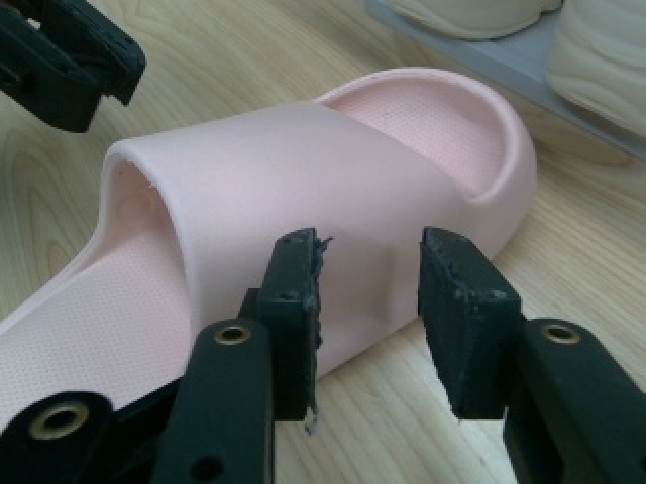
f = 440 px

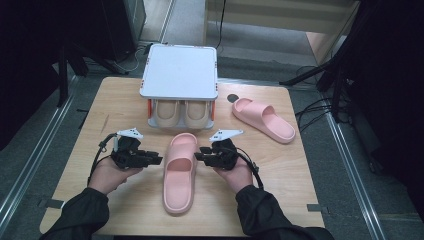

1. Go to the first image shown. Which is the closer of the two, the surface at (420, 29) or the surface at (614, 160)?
surface at (614, 160)
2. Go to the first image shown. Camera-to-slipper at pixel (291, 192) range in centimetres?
12.0
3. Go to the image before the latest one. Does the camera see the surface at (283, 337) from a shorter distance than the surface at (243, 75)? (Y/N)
Y.
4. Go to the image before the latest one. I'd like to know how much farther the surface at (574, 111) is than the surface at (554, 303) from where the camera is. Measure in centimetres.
3.5
